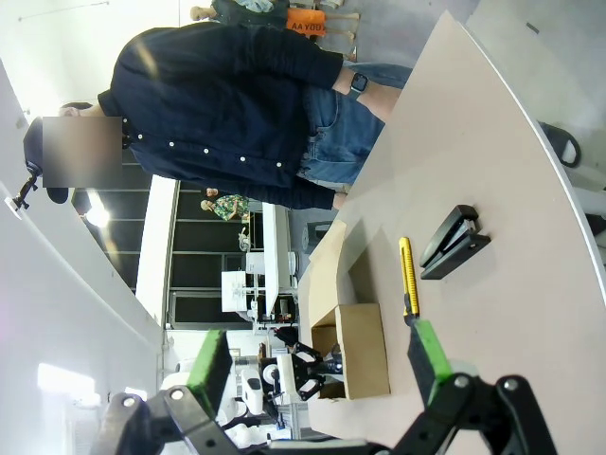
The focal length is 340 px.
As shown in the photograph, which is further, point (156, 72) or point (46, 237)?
point (46, 237)

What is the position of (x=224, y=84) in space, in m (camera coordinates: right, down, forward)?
(-0.171, -0.329, 0.686)

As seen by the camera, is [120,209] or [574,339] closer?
[574,339]

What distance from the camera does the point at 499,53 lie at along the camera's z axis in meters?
1.221

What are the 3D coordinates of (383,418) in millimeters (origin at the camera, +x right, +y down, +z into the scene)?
(158, 362, 599)

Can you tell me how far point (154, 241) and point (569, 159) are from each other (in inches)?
254.78

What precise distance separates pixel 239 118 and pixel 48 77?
3.683 meters

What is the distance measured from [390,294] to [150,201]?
659.4 centimetres

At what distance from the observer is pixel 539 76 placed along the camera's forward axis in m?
1.029

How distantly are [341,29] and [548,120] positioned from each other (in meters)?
2.021

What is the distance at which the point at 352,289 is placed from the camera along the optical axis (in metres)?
0.797

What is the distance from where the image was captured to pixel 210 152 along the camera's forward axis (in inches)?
31.27

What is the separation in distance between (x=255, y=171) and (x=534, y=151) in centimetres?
67.6

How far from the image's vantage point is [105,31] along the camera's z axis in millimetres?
2632

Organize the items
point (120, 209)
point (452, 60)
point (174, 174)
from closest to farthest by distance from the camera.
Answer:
point (452, 60), point (174, 174), point (120, 209)

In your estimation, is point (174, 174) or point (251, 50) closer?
point (251, 50)

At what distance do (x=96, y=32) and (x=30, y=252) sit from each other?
89.72 inches

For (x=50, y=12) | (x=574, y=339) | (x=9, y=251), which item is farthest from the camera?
(x=50, y=12)

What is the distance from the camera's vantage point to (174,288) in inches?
243.04

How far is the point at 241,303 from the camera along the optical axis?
506.9 cm

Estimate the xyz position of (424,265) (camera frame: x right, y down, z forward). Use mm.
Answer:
(168, 42, 451)

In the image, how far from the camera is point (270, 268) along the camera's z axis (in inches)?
89.47

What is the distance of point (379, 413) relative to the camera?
62.1 cm
